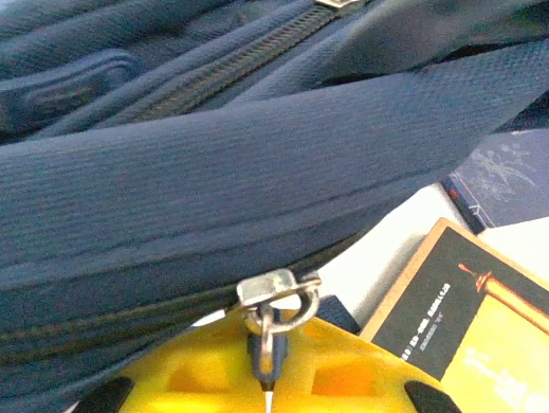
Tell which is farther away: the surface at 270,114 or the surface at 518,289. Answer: surface at 518,289
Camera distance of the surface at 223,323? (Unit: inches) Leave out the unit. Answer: 3.3
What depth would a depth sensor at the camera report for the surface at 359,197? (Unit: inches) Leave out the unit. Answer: 2.3
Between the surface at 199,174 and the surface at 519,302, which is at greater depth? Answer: surface at 519,302
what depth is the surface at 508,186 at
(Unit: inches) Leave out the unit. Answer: 12.0
